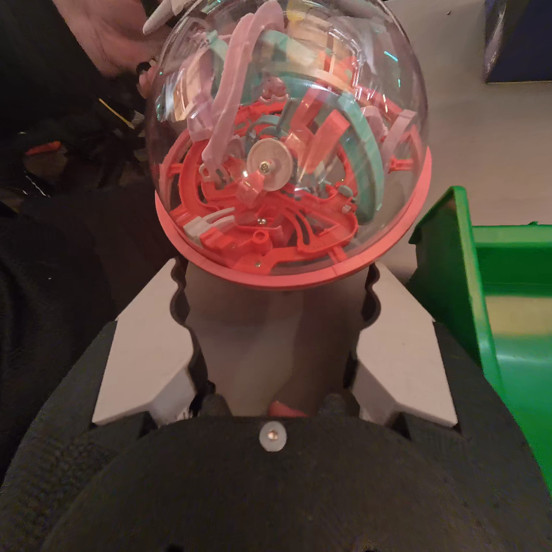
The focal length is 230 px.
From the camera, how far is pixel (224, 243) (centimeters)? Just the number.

10.3

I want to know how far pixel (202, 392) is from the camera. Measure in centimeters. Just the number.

17.9

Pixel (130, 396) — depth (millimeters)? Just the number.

60

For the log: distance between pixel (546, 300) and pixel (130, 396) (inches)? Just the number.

9.8

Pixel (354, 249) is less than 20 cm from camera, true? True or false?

True

